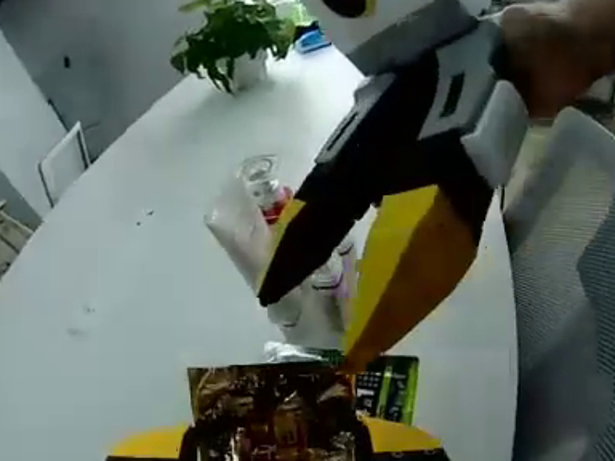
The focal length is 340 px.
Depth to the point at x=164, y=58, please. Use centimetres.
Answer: 240.3
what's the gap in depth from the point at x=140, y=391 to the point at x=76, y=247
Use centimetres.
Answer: 30.3
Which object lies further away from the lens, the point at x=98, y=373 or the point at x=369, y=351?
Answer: point at x=98, y=373
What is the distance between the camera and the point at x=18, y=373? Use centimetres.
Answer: 40.5
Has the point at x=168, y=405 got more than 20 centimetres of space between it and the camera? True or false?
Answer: True
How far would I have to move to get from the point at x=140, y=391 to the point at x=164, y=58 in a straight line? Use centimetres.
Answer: 282.8
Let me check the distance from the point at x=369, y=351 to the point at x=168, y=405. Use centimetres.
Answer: 32.3
